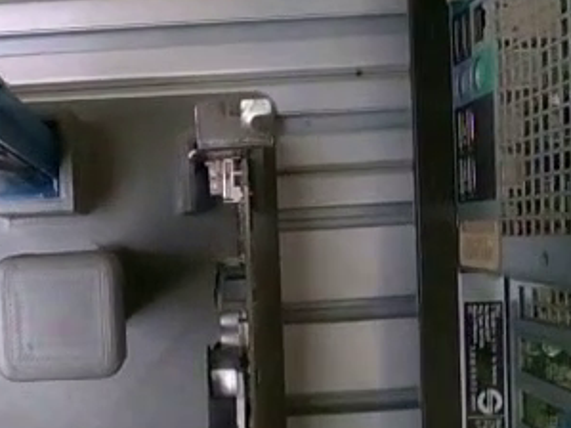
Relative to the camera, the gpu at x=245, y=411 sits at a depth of 9 inches.
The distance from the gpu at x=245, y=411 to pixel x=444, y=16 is 7 inches.
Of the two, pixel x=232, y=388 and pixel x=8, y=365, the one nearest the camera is pixel x=8, y=365.
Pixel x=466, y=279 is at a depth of 12 inches.
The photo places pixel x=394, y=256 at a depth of 13 inches.
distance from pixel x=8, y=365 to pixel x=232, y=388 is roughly 3 inches
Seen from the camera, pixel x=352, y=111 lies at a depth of 13 inches.
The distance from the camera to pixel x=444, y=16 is 12 inches.
